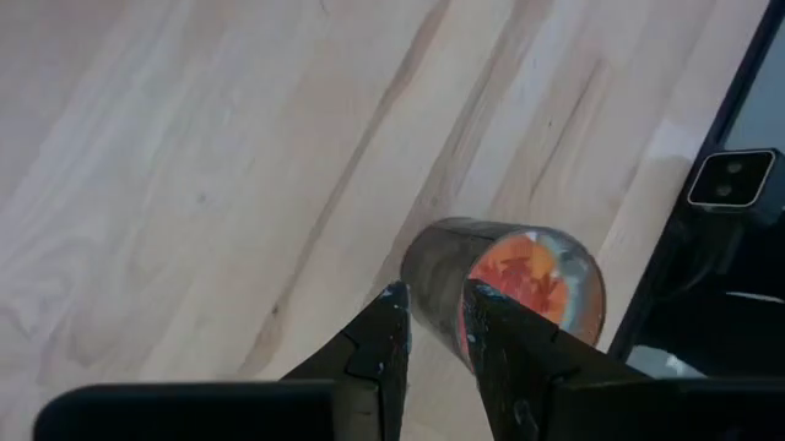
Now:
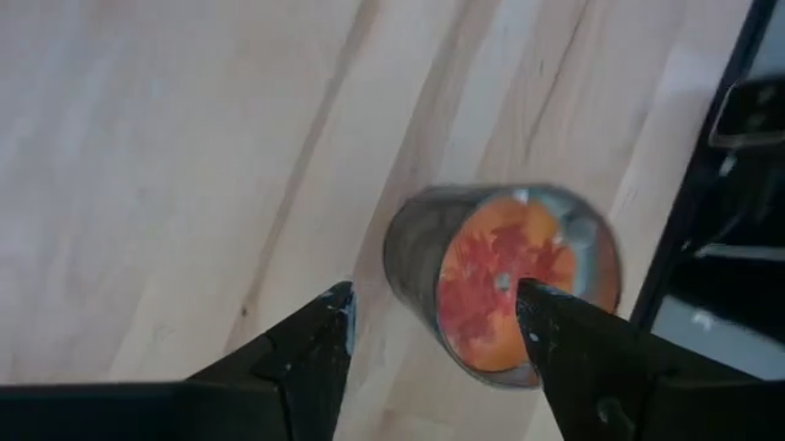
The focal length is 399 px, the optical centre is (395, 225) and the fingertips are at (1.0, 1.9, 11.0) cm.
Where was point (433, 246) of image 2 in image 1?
[456, 270]
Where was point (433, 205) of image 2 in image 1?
[454, 234]
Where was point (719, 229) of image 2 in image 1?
[689, 280]
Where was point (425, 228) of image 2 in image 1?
[447, 253]
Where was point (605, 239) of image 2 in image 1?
[595, 278]
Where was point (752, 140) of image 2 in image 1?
[718, 210]
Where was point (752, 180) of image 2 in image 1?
[718, 239]
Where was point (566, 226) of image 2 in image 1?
[562, 263]
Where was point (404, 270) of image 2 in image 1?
[424, 288]
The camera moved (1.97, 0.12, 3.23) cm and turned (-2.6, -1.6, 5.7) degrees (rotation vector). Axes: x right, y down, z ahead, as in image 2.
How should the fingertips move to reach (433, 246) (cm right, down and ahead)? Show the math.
In image 1: (456, 270)
Lens distortion: small
Without the rotation = (456, 270) rotated by (2.6, 1.6, -5.7) degrees = (470, 245)
Parallax in x = 470 - 433 = 37 px
Pixels from centre = 470 - 395 = 75 px
Depth = (focal length · move right - pixels from centre · move ahead) / parallax = (399 · 1.97 - 75 · 3.23) / 37 = (786.03 - 242.25) / 37 = 543.78 / 37 = 14.7 cm
Right of the camera = (x - centre x) · depth / focal length = (433 - 395) · 14.7 / 399 = 1.4 cm
Down from the camera = (y - centre y) · depth / focal length = (246 - 225) · 14.7 / 399 = 0.8 cm
From the fingertips = (right, down, depth) - fingertips = (1.4, 0.8, 14.7) - (1.0, 1.9, 11.0) = (0.4, -1.1, 3.7) cm
Between the fingers? no
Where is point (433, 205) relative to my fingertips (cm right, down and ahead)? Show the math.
In image 1: (454, 234)
Lens distortion: small
Without the rotation = (454, 234) rotated by (2.6, 1.6, -5.7) degrees = (465, 209)
Parallax in x = 465 - 433 = 32 px
Pixels from centre = 465 - 395 = 70 px
Depth = (focal length · move right - pixels from centre · move ahead) / parallax = (399 · 1.97 - 70 · 3.23) / 32 = (786.03 - 226.1) / 32 = 559.93 / 32 = 17.5 cm
Right of the camera = (x - centre x) · depth / focal length = (433 - 395) · 17.5 / 399 = 1.7 cm
Down from the camera = (y - centre y) · depth / focal length = (205 - 225) · 17.5 / 399 = -0.9 cm
From the fingertips = (right, down, depth) - fingertips = (1.7, -0.9, 17.5) - (1.0, 1.9, 11.0) = (0.7, -2.8, 6.5) cm
Between the fingers? no
